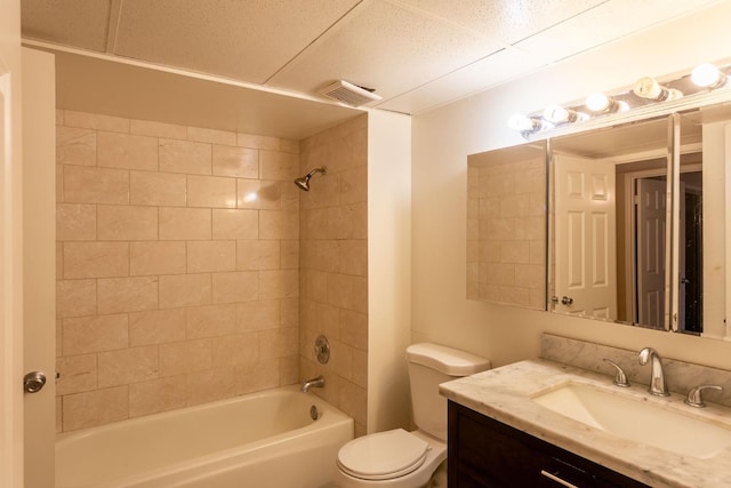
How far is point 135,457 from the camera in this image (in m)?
2.45

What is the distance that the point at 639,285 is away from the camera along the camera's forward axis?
153 cm

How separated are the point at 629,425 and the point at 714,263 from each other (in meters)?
0.59

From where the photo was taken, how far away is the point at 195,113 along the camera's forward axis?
2.41 metres

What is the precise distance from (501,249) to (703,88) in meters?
0.92

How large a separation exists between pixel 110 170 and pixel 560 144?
236 centimetres

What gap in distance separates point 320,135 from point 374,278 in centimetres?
105

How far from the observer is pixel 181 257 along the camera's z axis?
8.72 feet

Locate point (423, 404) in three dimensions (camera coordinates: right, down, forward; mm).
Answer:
(294, 816, 2182)

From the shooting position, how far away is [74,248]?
7.74ft

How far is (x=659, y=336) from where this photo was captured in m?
1.52

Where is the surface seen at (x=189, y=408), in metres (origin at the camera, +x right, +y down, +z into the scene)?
(-1.10, 1.02, 2.66)

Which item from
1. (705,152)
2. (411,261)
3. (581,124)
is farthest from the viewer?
(411,261)

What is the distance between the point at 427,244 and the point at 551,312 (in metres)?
0.84

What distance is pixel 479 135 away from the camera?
2160 mm

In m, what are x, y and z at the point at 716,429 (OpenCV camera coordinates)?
(1.02, 0.53, 1.24)

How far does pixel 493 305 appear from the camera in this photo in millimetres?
2084

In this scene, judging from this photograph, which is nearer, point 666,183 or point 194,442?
point 666,183

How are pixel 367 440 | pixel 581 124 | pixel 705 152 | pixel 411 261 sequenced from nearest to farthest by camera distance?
1. pixel 705 152
2. pixel 581 124
3. pixel 367 440
4. pixel 411 261

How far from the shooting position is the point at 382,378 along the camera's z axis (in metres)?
2.46

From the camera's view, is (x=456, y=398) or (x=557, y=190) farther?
(x=557, y=190)

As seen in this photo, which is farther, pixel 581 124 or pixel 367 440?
pixel 367 440

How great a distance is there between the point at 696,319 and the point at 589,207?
53 cm
